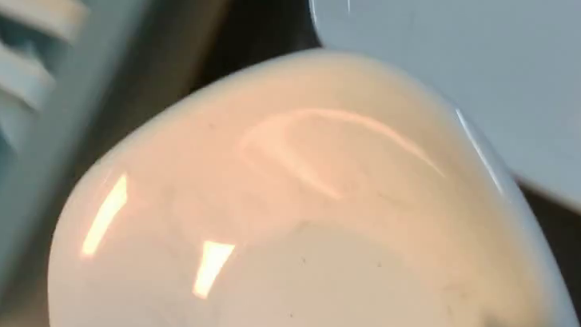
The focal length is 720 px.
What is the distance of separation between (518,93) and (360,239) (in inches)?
5.22

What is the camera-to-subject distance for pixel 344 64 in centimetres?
13.1

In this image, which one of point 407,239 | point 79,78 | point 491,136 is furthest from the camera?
point 491,136

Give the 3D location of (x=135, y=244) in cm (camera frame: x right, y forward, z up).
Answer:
(-3.3, 15.0, -1.7)

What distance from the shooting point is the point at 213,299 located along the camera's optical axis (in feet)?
0.49

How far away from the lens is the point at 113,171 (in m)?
0.15

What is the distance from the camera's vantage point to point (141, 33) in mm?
183

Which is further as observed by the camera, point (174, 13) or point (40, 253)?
point (174, 13)

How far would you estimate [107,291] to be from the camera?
0.489ft

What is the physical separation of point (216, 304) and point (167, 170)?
0.03 meters

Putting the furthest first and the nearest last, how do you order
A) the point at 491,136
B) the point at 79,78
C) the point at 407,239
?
the point at 491,136 → the point at 79,78 → the point at 407,239

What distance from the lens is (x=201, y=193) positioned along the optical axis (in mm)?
148

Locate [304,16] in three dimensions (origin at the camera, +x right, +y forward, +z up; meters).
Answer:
(0.005, 0.262, 0.052)

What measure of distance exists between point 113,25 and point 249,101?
0.06m

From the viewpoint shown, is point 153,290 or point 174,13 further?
point 174,13

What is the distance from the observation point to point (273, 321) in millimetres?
144

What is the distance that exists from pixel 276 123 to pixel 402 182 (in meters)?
0.03

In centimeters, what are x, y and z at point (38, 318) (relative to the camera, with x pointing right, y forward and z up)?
(-9.5, 26.6, -5.9)

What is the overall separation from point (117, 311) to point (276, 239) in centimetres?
3.7

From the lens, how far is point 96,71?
0.591 feet

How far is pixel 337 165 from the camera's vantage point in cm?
13.8

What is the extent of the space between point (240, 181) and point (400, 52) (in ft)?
0.41

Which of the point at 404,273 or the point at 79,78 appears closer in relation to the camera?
the point at 404,273
